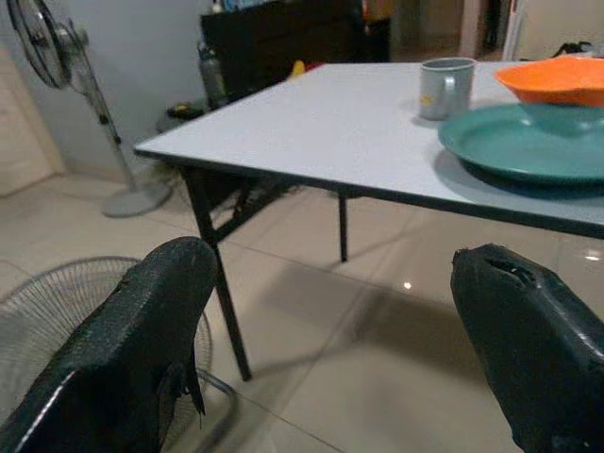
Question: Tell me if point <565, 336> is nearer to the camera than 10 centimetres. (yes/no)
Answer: Yes.

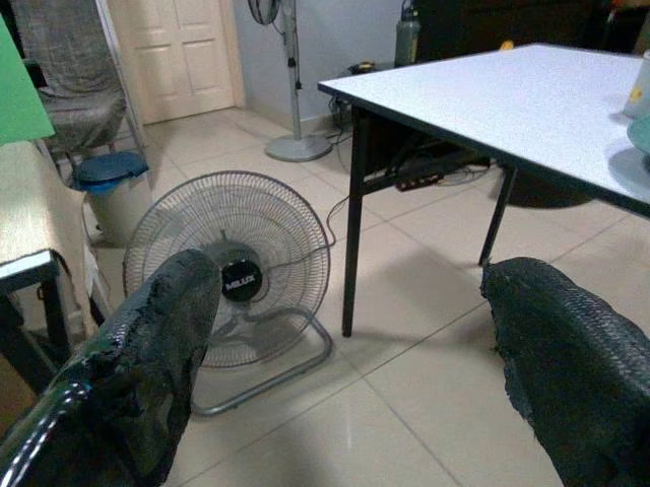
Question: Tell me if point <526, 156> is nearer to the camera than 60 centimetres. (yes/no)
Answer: Yes.

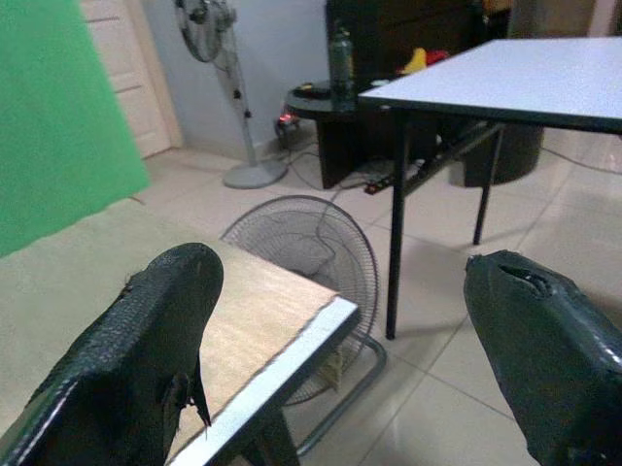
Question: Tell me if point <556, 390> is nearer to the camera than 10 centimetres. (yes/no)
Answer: Yes.

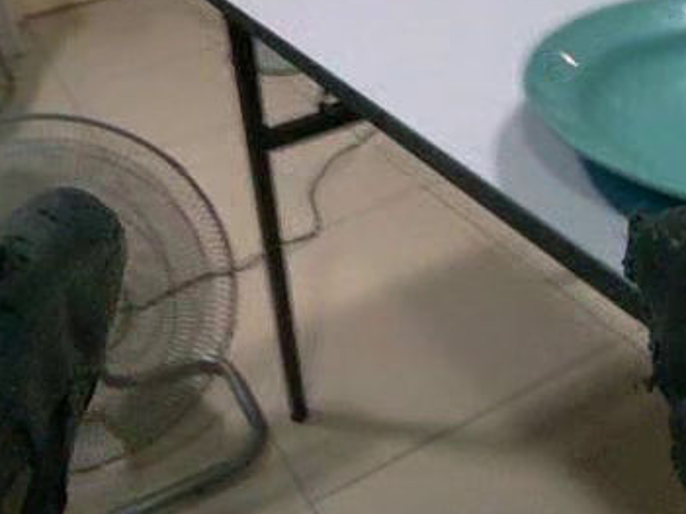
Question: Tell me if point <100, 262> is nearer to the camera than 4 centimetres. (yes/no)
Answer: No.

